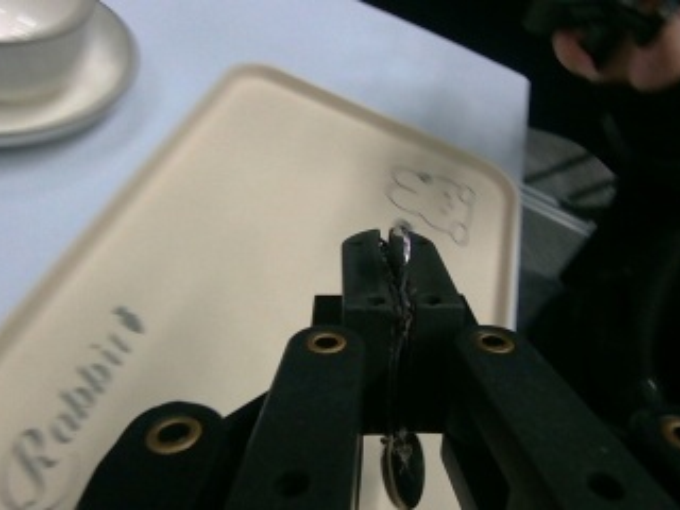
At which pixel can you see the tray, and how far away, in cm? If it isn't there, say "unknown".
(241, 192), 33 centimetres

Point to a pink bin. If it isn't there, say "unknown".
unknown

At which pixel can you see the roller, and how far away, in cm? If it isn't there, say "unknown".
unknown

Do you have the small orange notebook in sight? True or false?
false

